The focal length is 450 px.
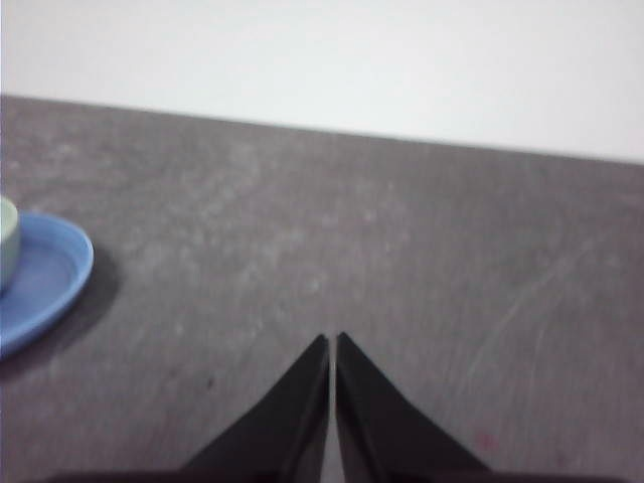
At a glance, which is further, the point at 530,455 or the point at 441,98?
the point at 441,98

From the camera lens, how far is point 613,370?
0.299m

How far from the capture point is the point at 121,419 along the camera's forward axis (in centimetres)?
24.8

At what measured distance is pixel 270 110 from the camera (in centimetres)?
73.0

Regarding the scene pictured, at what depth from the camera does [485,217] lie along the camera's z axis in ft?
1.589

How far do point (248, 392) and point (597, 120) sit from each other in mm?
638

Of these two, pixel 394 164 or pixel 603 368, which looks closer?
pixel 603 368

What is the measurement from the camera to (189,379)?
10.78 inches

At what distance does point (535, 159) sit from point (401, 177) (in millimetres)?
225

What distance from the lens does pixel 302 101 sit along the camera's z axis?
2.342 ft

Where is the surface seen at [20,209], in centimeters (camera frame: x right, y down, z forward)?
(-30.2, -3.0, 44.5)

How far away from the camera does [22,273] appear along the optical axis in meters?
0.351

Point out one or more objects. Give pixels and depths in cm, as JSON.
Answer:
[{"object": "plate", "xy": [45, 278], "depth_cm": 34.7}, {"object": "bowl", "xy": [7, 242], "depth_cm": 29.1}]

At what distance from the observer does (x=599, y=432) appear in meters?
0.257

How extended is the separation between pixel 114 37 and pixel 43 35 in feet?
0.409

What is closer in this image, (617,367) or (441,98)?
(617,367)

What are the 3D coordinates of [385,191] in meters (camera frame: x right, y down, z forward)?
(0.066, -0.057, 0.532)

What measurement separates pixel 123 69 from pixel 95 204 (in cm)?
37.6
